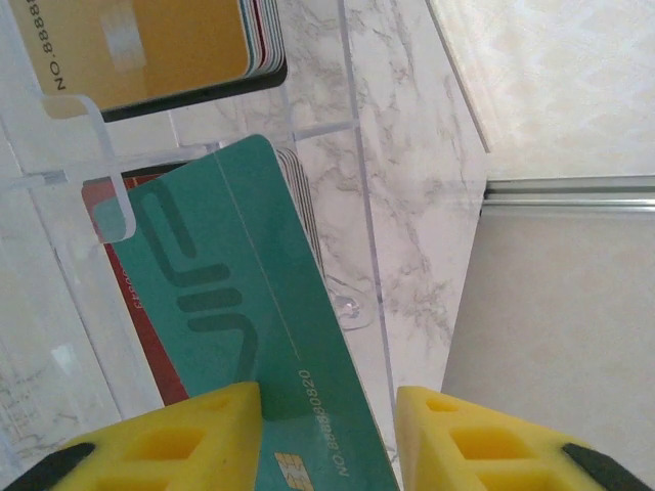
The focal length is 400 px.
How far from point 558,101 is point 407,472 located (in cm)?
43.3

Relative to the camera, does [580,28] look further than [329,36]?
Yes

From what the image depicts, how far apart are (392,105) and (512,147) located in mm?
261

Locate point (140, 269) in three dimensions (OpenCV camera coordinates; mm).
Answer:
(-43, 5, 92)

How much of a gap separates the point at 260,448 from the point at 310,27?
213 mm

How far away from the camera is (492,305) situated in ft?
1.74

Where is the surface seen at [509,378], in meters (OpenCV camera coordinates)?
(0.221, 0.159, 0.487)

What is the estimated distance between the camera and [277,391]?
89 mm

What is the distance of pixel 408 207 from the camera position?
33.9 centimetres

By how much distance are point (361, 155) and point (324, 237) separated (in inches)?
2.66

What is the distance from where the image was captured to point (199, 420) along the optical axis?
72mm

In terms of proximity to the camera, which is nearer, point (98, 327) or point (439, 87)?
point (98, 327)

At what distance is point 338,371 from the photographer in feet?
0.27

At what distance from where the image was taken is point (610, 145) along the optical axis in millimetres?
437

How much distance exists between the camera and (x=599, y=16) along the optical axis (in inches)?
12.20

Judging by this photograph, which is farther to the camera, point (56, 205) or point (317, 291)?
point (56, 205)

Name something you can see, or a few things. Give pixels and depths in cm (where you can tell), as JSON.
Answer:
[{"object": "red card", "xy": [138, 318]}, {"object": "card holder", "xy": [360, 184], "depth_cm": 27.6}, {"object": "gold card", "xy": [134, 46]}, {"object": "teal credit card", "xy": [226, 308], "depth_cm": 8.7}]

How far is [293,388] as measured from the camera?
0.288 feet
